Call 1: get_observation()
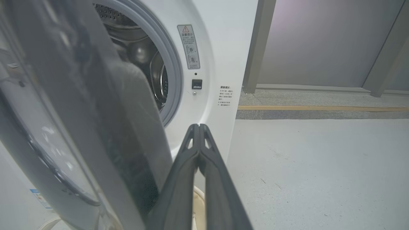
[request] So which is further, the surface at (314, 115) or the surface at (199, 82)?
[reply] The surface at (314, 115) is the farther one.
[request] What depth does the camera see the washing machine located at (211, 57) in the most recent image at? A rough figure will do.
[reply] Maybe 31 centimetres.
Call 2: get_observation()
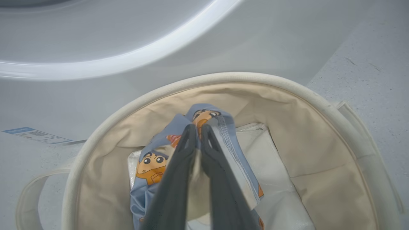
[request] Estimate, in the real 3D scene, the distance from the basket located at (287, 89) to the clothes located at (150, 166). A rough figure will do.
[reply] Somewhere around 19 centimetres.
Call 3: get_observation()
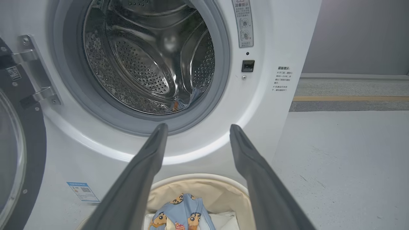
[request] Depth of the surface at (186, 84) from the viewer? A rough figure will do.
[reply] About 68 centimetres.
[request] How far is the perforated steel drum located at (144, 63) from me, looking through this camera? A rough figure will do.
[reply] Somewhere near 63 centimetres.
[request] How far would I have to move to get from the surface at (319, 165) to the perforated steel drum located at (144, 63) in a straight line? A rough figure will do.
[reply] It comes to 89 centimetres.
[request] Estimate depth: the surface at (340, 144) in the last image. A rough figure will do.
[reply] It's roughly 81 centimetres from the lens.
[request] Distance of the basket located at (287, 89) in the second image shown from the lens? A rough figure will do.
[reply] The depth is 18 centimetres.
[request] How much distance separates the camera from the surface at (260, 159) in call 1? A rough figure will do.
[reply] Estimated at 84 centimetres.
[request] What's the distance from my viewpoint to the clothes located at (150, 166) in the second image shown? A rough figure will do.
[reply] The camera is 20 centimetres from the clothes located at (150, 166) in the second image shown.
